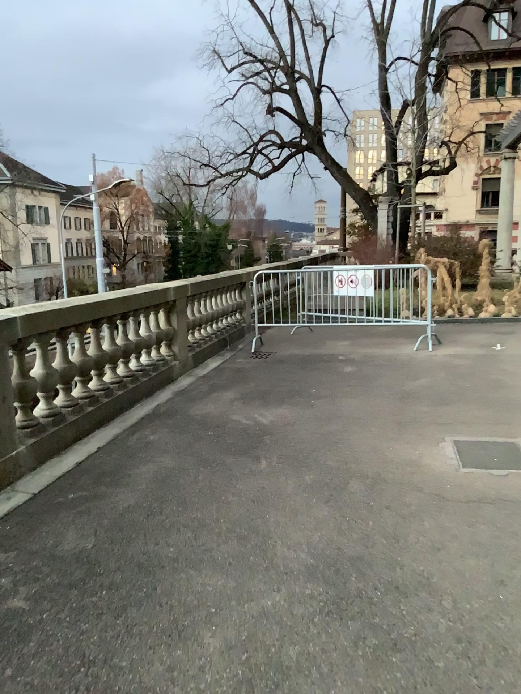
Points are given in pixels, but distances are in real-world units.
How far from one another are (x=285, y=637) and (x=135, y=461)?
211 cm

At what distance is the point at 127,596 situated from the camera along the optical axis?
8.04ft

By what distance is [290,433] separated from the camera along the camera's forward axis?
176 inches

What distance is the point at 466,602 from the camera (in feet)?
7.54

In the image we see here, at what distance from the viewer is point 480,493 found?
327cm

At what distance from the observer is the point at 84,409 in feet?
15.5

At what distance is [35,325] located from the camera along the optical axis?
3.98m

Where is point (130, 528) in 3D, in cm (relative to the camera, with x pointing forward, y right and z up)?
(304, -68, -100)

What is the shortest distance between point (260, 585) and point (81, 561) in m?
0.89

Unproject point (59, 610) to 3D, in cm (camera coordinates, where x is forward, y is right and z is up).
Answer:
(238, -82, -112)

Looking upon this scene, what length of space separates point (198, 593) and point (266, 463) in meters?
1.50

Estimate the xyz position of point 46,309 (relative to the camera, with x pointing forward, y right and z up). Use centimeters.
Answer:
(420, -155, 22)

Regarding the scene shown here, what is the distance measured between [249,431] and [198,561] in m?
1.93

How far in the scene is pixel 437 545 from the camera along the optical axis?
2.74 m

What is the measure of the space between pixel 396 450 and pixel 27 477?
248 centimetres

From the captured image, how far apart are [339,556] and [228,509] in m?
0.76

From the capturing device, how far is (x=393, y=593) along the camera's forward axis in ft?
7.81

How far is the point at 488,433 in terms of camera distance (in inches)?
166
